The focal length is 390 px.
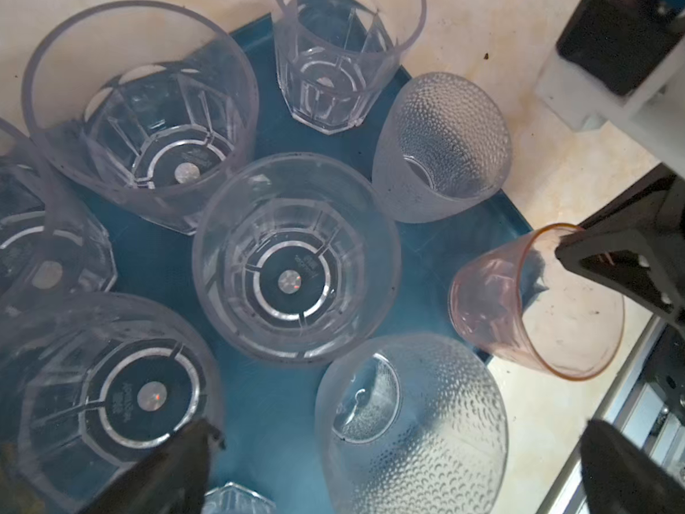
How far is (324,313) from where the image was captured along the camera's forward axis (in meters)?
0.26

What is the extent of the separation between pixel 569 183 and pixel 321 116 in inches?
8.79

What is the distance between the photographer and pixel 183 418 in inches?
9.12

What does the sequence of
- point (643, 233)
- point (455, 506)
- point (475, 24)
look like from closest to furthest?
point (643, 233), point (455, 506), point (475, 24)

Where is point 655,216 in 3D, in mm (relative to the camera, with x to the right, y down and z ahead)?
(126, -15, 141)

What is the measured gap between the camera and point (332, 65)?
21.8cm

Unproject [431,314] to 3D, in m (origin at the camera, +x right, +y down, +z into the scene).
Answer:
(0.064, 0.036, 0.271)

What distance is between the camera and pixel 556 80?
0.13 m

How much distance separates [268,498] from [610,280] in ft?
0.70

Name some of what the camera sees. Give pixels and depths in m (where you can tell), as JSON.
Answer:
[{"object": "pink glass", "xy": [511, 298]}, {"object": "dark teal tray", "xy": [276, 439], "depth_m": 0.240}]

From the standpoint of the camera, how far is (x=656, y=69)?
0.347 ft

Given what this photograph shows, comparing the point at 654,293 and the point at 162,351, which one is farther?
the point at 162,351

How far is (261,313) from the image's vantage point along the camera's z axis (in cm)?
24.9

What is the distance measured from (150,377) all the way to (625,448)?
22.3 centimetres

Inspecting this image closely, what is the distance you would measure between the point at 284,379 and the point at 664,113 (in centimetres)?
22.2

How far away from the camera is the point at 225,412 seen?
0.24 m

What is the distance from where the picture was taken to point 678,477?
28.3 cm

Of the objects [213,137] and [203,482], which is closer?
[203,482]
